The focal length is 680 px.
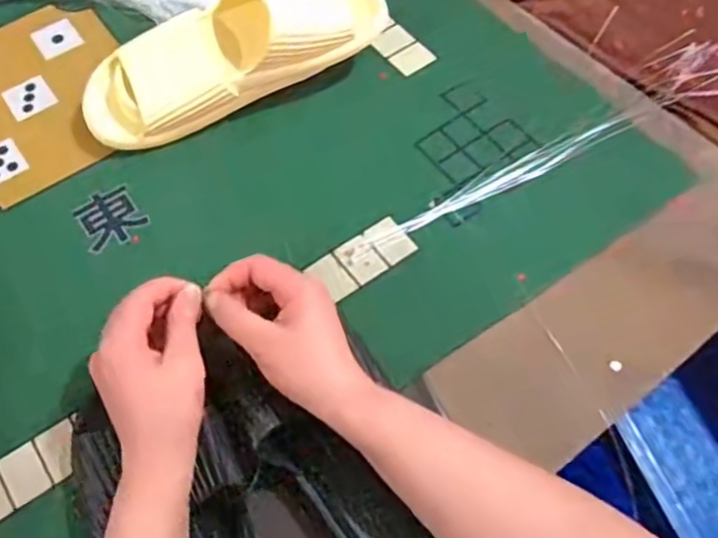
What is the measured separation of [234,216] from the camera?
59.1 centimetres

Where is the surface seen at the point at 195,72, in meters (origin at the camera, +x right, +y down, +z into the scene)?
(-0.145, -0.175, 0.580)

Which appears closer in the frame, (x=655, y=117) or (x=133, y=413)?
(x=133, y=413)

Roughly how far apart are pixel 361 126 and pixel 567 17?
0.25 m

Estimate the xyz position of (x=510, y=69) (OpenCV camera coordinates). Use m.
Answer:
(0.139, -0.190, 0.669)

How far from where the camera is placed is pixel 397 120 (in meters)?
0.65

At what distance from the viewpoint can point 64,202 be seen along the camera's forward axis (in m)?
0.57

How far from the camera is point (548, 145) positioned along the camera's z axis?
627 millimetres

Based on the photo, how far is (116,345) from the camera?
404mm

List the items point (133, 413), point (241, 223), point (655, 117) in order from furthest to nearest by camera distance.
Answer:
point (655, 117)
point (241, 223)
point (133, 413)

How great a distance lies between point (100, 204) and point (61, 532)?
27.2 cm

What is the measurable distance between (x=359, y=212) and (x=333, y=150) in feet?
0.24

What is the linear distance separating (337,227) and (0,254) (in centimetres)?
29.2

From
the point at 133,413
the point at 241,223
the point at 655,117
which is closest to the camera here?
the point at 133,413

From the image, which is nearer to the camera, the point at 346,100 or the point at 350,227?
the point at 350,227

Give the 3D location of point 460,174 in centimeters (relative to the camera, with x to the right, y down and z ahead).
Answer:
(8.6, -8.4, 61.6)

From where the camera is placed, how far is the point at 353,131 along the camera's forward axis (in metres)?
0.64

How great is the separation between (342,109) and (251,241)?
166 millimetres

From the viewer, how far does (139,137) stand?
1.920ft

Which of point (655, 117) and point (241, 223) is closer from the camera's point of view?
point (241, 223)

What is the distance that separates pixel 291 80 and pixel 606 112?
277 millimetres

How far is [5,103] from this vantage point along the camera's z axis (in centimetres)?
61.8

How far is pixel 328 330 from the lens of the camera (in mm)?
451
